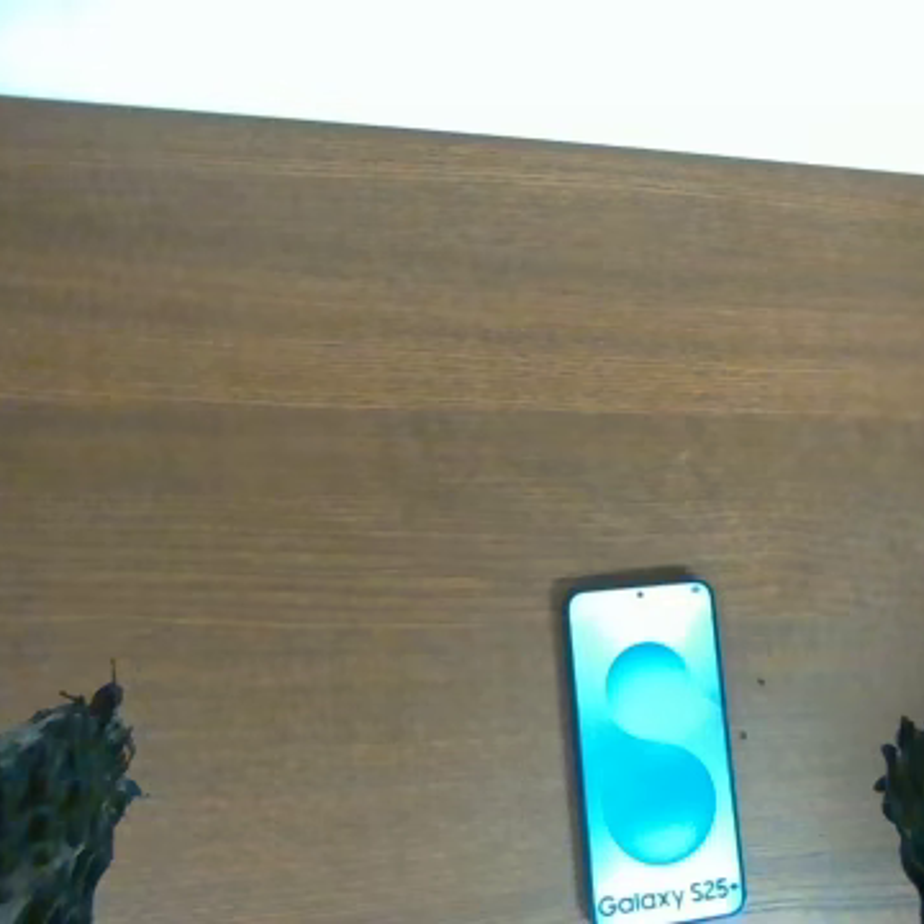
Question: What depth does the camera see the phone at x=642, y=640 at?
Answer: 40.3 cm.

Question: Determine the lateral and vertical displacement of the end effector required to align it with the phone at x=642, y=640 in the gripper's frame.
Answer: Right: 5.8 cm / down: 18.2 cm.

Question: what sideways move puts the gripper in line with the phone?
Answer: Right: 5.8 cm.

